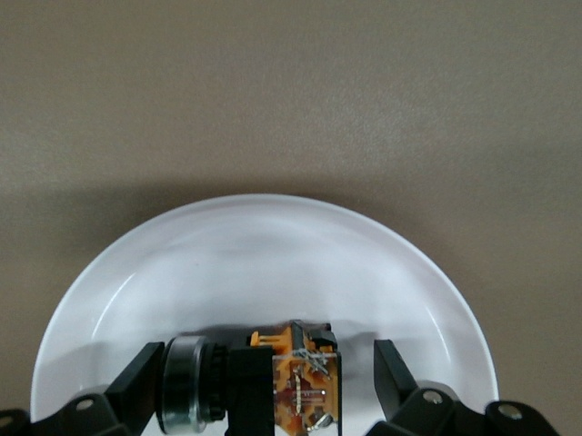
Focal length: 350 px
1. Is the camera closer to point (426,45) than to point (82,401)? Yes or no?
no
2. Is the camera closer to the switch at pixel (301,386) than to point (518,270)? Yes or no?
yes
3. Quick check: how far is point (213,395) from point (518,270)?
134 millimeters
4. Give me the direct distance from the switch at pixel (301,386) to point (321,44).
130 millimeters
5. I'd like the distance from the camera to point (213,395).
125 millimeters
